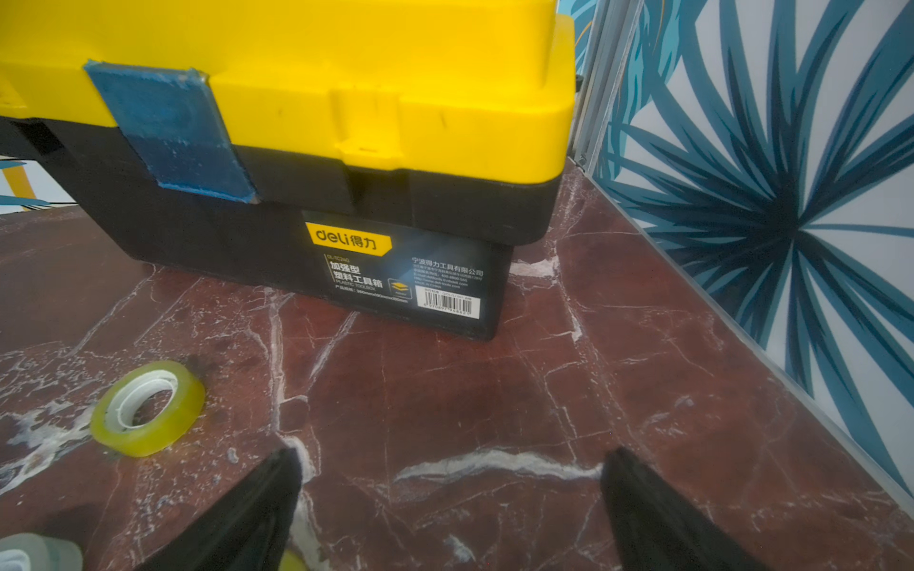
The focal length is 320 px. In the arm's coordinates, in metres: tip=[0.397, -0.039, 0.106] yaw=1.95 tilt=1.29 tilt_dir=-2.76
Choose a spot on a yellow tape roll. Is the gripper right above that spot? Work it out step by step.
Yellow tape roll: pixel (138, 441)
Spot straight below the gripper: (452, 539)
Offset right in the image ≈ -0.172 m
Offset up in the image ≈ 0.036 m
Image right, in the arm's axes = (cos(yaw), sin(yaw)) = (cos(1.95), sin(1.95)) = (-0.370, 0.929)
Image up, in the arm's axes = (-sin(yaw), cos(yaw)) = (-0.929, -0.370)
Move = offset right * image right + offset up * image up = -0.172 * (-0.370, 0.929) + 0.036 * (-0.929, -0.370) = (0.030, -0.173) m
Goal = tip + move = (0.397, -0.039) + (0.030, -0.173) = (0.427, -0.212) m
Length of the move = sqrt(0.030^2 + (-0.173)^2) = 0.176 m
Lined up (within 0.02 m)? 0.176 >= 0.02, so no
